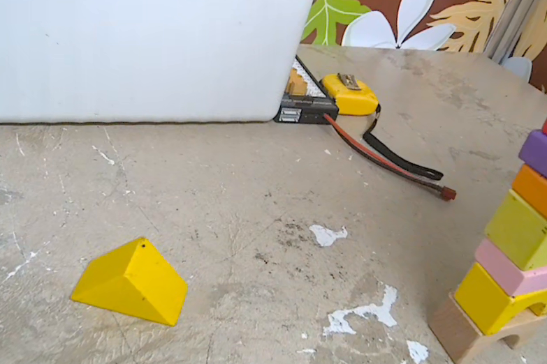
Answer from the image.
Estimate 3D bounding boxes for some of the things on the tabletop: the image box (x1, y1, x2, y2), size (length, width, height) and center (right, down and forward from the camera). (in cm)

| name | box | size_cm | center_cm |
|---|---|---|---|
| yellow triangular block | [71, 237, 188, 326] | [5.5, 2.6, 3.0] | [-7.5, 5.0, 25.2] |

